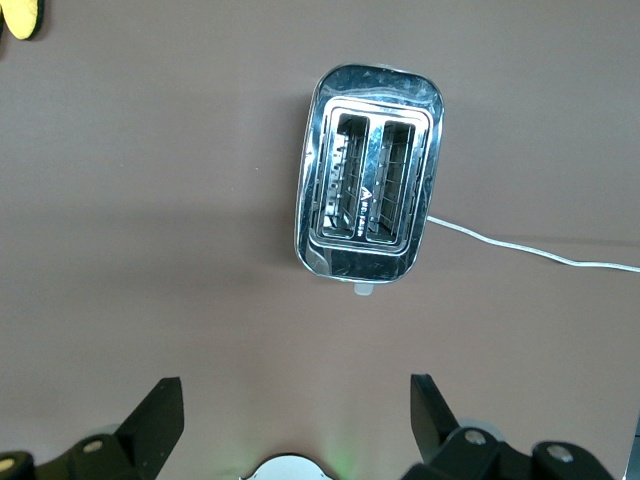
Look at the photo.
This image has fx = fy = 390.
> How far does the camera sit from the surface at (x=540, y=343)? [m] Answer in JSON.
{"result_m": 0.698}
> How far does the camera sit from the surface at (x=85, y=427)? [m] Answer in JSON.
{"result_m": 0.691}
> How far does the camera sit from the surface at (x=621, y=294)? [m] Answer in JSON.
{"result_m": 0.686}
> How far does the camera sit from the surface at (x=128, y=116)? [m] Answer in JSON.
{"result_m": 0.586}
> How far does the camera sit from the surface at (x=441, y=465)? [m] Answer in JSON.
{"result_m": 0.091}
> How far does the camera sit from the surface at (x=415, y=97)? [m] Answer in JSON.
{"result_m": 0.425}
